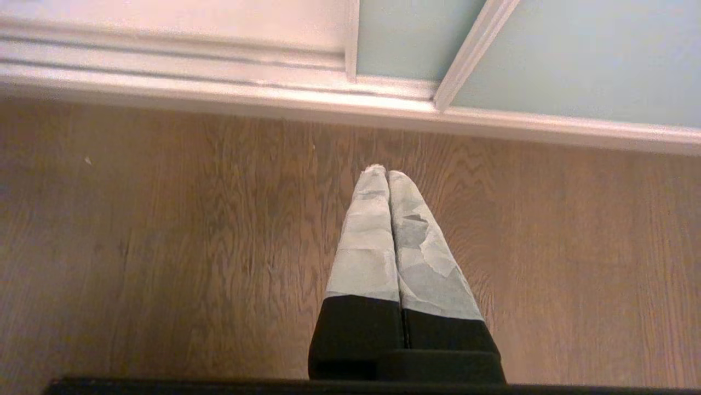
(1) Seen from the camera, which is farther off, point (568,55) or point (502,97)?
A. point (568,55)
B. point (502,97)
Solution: B. point (502,97)
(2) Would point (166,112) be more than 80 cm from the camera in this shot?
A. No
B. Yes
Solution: A. No
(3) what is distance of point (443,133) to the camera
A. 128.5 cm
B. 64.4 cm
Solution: B. 64.4 cm
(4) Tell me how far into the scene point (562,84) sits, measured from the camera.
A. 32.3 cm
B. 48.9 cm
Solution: B. 48.9 cm
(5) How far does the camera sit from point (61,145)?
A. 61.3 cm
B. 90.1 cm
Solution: A. 61.3 cm
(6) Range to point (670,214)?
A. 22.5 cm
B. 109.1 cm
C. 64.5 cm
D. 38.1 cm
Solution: C. 64.5 cm
